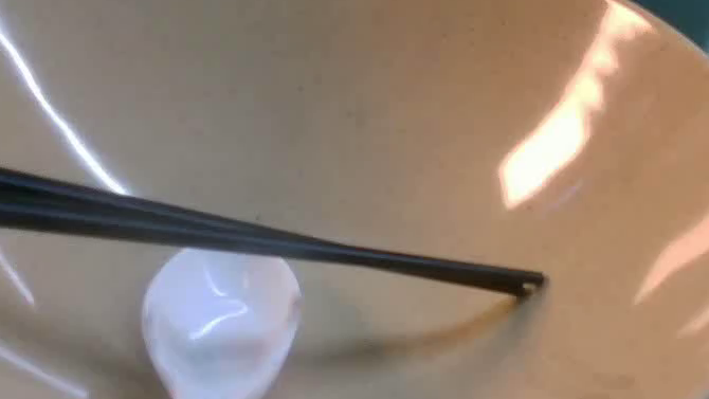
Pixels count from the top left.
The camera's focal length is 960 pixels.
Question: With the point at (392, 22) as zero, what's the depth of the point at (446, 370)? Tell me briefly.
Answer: My estimate is -4.0 cm.

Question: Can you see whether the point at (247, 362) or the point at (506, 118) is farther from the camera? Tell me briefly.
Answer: The more distant is the point at (506, 118).

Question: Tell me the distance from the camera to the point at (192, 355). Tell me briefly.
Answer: Around 25.3 cm.

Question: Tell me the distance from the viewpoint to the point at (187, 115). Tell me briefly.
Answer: The camera is 30.5 cm from the point at (187, 115).

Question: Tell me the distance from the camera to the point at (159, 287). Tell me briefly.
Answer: The depth is 27.3 cm.

